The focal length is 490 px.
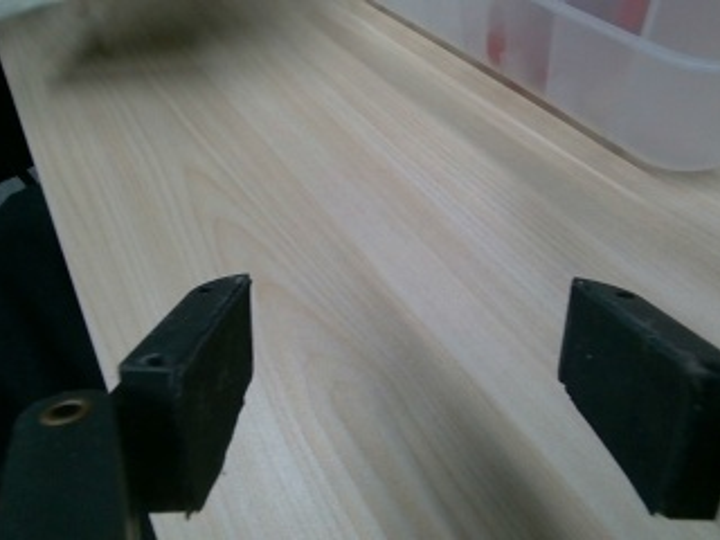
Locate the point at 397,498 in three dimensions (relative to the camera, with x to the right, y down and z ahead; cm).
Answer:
(1.0, 6.4, 13.6)

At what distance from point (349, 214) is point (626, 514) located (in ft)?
0.422

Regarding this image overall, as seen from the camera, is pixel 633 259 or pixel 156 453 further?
pixel 633 259

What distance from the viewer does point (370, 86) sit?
22.5 centimetres

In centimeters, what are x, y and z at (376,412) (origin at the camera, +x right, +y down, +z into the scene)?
(0.5, 4.4, 15.0)

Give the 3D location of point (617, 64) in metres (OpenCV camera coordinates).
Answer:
(0.072, -0.057, 0.135)

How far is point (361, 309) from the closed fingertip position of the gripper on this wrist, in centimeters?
5.7

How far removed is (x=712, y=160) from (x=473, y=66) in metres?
0.104

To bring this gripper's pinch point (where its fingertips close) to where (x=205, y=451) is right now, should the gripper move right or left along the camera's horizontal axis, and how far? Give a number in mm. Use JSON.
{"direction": "left", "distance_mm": 33}

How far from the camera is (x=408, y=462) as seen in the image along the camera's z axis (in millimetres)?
140

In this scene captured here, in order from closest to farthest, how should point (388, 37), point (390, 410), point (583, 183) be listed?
point (390, 410) < point (583, 183) < point (388, 37)

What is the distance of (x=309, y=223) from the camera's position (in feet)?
0.638

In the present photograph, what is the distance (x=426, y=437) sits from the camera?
142 mm

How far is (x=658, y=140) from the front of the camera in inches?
5.79

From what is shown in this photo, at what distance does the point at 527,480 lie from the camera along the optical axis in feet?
0.426

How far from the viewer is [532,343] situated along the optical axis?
0.483ft

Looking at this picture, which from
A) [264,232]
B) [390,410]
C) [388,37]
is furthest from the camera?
[388,37]

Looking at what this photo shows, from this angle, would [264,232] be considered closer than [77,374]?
Yes

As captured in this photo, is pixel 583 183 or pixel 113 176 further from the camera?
pixel 113 176

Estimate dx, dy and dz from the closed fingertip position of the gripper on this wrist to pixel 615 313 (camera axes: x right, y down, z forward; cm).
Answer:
(3.5, 0.1, -3.0)

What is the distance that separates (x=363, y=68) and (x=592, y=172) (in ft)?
0.389

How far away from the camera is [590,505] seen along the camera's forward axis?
12.3 cm

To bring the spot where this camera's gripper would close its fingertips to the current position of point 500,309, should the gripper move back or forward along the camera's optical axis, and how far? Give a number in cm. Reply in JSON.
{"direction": "forward", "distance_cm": 4.3}

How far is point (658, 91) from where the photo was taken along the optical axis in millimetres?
131

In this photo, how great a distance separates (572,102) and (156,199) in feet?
0.592

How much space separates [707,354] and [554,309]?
83 mm

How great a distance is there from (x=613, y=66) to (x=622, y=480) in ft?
0.367
